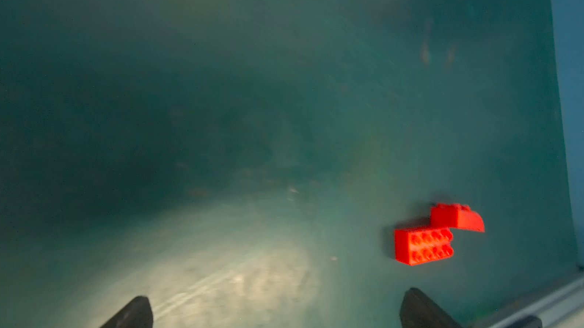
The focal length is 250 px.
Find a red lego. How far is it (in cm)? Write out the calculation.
Location: (422, 244)
Edges: (422, 227), (425, 262)
Span in the image = √((425 - 422)² + (262 - 227)²) = 35 px
Actual span ≈ 3.7 cm
Distance from the camera = focal length × actual span / span in the image = 250 × 3.7 / 35 = 26.4 cm
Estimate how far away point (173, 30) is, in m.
0.193
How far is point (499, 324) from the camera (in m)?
0.334
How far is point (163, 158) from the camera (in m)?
0.187
